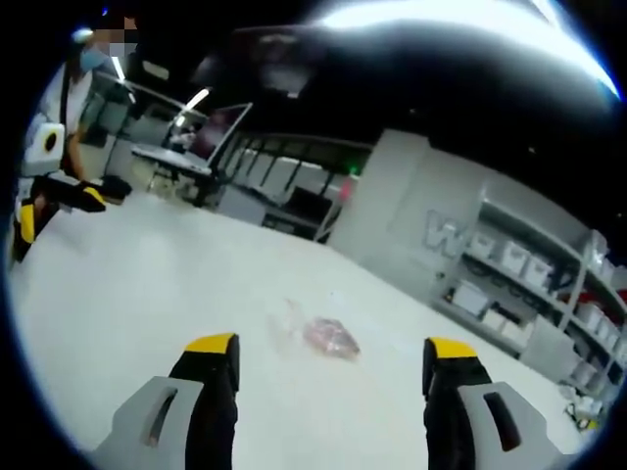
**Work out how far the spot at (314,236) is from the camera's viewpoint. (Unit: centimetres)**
Somewhere near 298 cm.

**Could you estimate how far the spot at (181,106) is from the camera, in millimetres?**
Looks like 3628 mm.

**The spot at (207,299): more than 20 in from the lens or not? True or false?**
False.

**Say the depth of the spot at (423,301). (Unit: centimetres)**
Depth: 242 cm.

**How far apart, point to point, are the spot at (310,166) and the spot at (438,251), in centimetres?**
They're about 309 cm apart.

